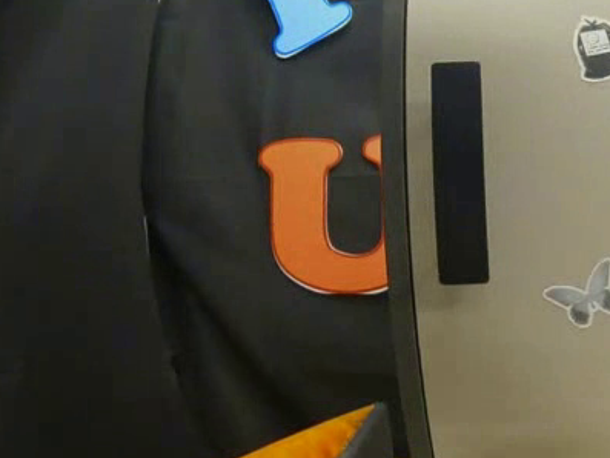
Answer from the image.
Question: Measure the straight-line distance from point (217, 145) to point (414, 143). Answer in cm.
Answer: 74.1cm

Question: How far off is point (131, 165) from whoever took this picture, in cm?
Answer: 94.7cm

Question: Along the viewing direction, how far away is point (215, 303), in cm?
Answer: 100.4cm

